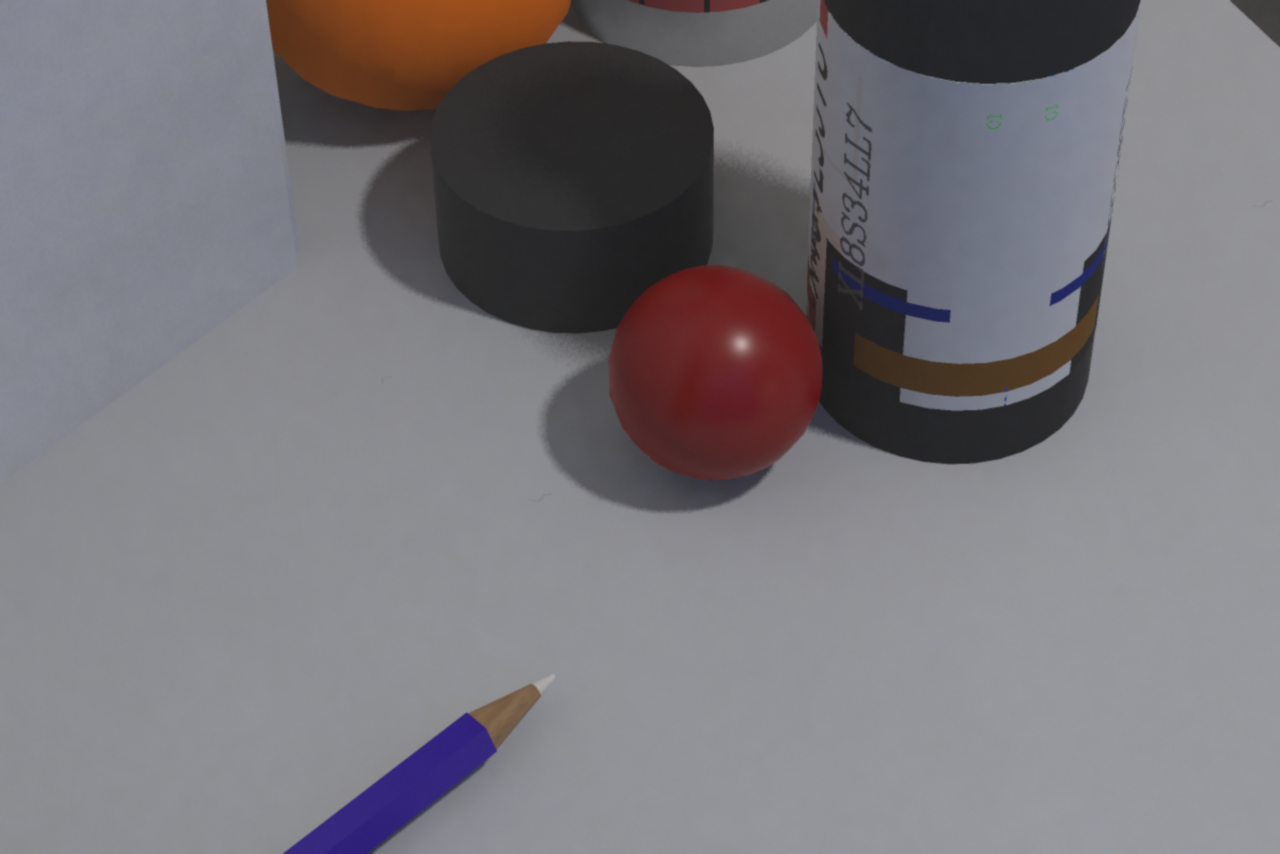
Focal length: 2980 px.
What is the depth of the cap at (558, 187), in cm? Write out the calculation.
Actual size ≈ 5.5 cm
Edge pixels: (434, 187), (713, 187)
Size in pixels = 713 − 434 = 279 px
Distance = focal length × actual size / size in pixels = 2980 × 5.5 / 279 = 58.7 cm
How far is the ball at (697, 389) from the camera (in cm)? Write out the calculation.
Actual size ≈ 3.9 cm
Edge pixels: (639, 448), (790, 297)
Size in pixels = √((790 − 639)² + (448 − 297)²) = 214 px
Distance = focal length × actual size / size in pixels = 2980 × 3.9 / 214 = 54.3 cm
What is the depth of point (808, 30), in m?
0.65
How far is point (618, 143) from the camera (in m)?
0.58
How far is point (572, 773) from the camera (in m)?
0.52
